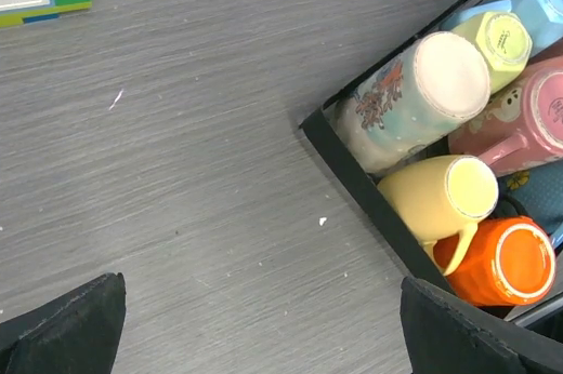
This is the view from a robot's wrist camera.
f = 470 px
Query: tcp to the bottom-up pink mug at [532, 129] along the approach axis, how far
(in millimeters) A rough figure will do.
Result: 257 mm or so.
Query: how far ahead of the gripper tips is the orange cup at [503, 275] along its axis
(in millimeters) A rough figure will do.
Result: 159 mm or so.
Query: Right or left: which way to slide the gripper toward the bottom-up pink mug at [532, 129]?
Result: Right.
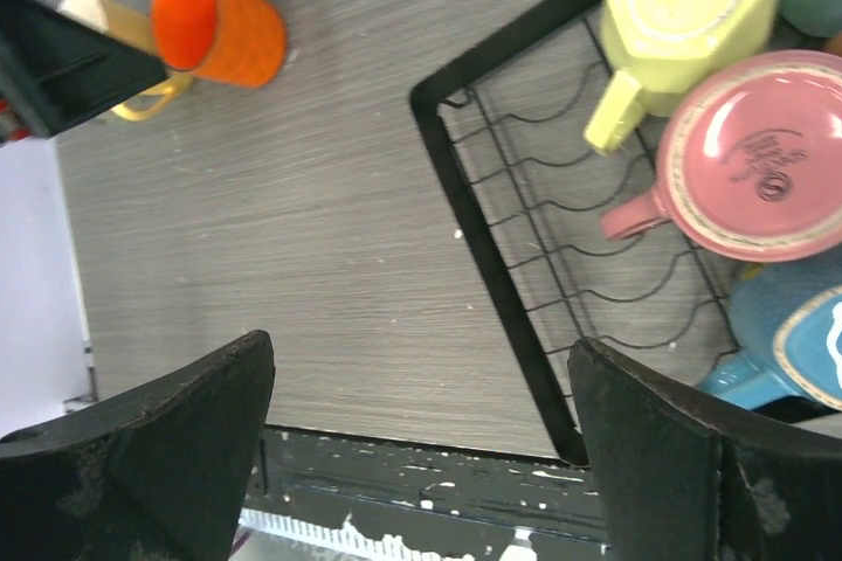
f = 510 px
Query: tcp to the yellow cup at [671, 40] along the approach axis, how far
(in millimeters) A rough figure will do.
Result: 142 mm or so.
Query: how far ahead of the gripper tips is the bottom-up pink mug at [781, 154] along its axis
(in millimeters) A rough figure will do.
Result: 90 mm or so.
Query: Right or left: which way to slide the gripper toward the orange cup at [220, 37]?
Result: Left.
